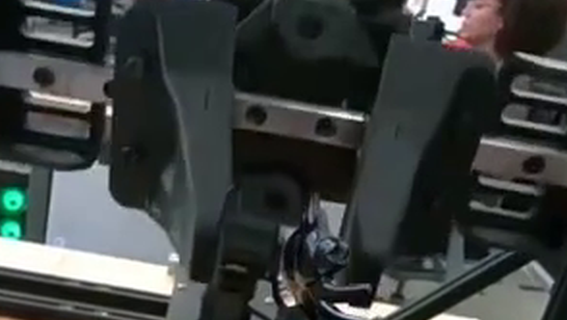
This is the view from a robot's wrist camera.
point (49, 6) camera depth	7 in
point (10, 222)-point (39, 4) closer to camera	Point (39, 4)
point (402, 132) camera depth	6 in
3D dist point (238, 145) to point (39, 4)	3 in
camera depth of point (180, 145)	6 in
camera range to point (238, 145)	7 in
